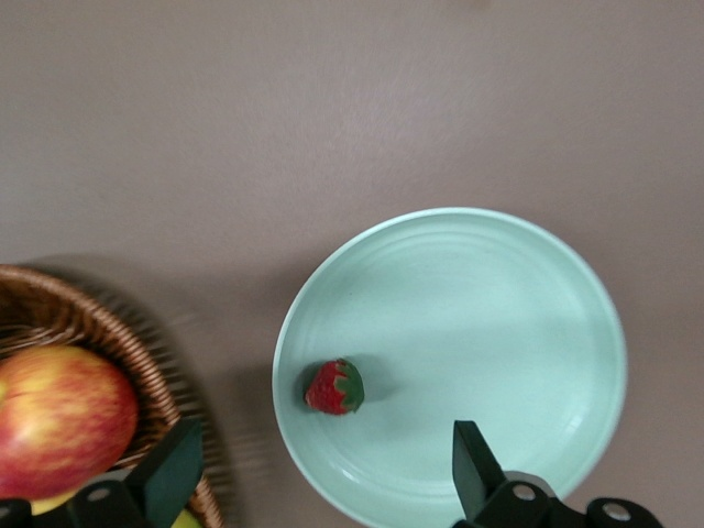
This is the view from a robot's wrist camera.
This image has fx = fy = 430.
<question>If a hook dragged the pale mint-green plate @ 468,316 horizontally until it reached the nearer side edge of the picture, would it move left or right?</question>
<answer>right</answer>
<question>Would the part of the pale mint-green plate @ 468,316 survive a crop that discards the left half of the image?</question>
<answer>yes</answer>
